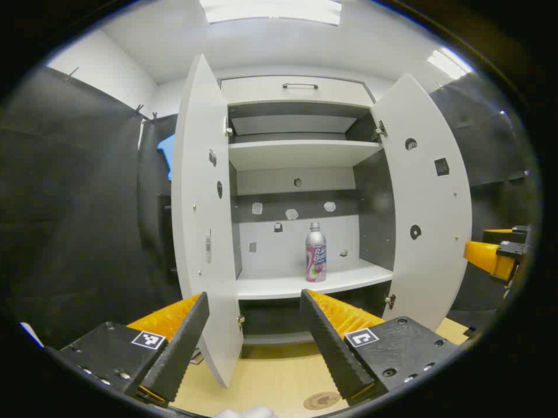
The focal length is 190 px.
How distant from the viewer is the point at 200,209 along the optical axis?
228mm

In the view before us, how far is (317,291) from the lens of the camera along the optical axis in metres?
0.431

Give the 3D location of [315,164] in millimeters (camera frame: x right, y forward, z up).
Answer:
(138, 667, 190)

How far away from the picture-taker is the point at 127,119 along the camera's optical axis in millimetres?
654

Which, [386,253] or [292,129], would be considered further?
[292,129]

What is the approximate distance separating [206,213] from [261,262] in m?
0.482

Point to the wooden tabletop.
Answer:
(268, 377)

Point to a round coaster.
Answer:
(322,399)

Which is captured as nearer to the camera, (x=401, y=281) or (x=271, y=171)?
(x=401, y=281)

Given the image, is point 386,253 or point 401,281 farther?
point 386,253

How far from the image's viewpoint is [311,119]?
57.4 cm

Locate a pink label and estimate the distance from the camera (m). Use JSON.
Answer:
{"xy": [315, 252], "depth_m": 0.497}

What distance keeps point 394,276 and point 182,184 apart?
0.574m

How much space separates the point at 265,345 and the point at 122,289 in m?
0.740

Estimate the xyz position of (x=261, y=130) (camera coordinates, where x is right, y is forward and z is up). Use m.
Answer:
(-0.058, 0.649, 0.342)

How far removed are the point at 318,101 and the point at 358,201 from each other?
1.499 ft

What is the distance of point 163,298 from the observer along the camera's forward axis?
838 millimetres

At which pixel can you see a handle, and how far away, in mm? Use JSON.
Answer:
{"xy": [300, 85], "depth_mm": 451}

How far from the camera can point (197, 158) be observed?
224 millimetres

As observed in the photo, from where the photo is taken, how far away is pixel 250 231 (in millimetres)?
676

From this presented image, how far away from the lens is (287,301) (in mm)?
665
